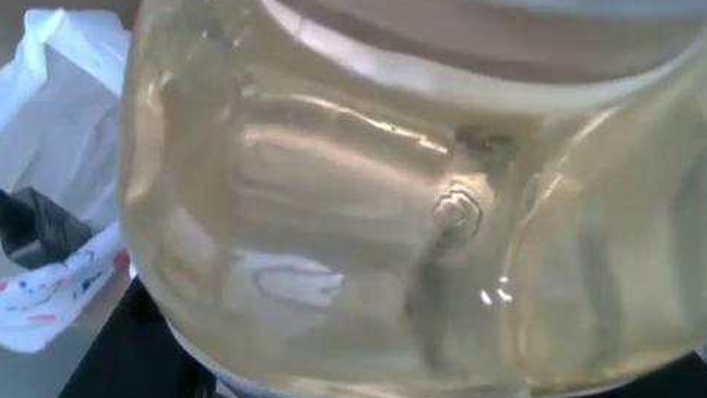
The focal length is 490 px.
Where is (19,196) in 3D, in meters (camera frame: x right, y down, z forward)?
(-0.289, -0.002, 0.396)

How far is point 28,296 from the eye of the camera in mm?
391

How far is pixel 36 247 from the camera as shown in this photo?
15.36 inches

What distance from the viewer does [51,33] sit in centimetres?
42.1

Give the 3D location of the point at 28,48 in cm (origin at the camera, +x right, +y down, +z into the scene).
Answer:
(-35.8, -16.7, 50.3)

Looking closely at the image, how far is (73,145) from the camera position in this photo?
1.706ft

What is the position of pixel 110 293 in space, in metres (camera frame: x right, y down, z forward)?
(-0.242, 0.095, 0.463)

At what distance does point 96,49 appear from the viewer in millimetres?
432

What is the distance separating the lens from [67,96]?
53.5cm

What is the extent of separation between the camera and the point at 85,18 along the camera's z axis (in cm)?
44.1

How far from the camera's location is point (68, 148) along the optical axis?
1.702 feet

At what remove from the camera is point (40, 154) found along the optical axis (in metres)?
0.519
